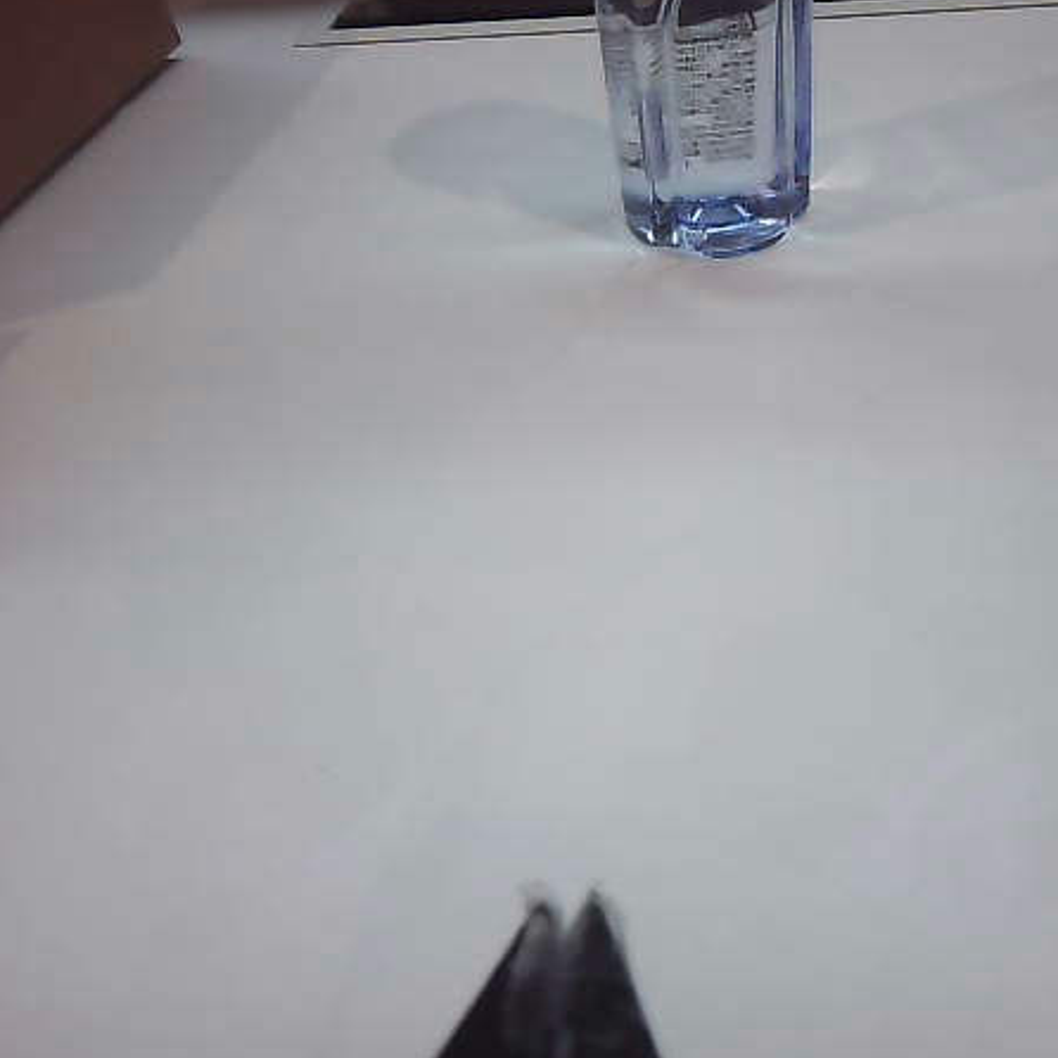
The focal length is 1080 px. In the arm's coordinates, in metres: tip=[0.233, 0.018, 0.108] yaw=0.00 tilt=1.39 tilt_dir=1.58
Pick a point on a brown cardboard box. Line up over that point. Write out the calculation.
Brown cardboard box: pixel (32, 24)
Where the gripper would land: below the image
Offset right in the image ≈ -0.245 m
Offset up in the image ≈ 0.373 m
Image right, in the arm's axes = (cos(yaw), sin(yaw)) = (cos(0.00), sin(0.00)) = (1.000, 0.000)
Image up, in the arm's axes = (-sin(yaw), cos(yaw)) = (0.000, 1.000)
Move = offset right · image right + offset up · image up = -0.245 · (1.000, 0.000) + 0.373 · (0.000, 1.000) = (-0.245, 0.373) m
Goal = tip + move = (0.233, 0.018) + (-0.245, 0.373) = (-0.012, 0.391) m
Distance to move = √((-0.245)² + 0.373²) = 0.446 m
Lined up before the move (within 0.02 m)? 0.446 ≥ 0.02, so no
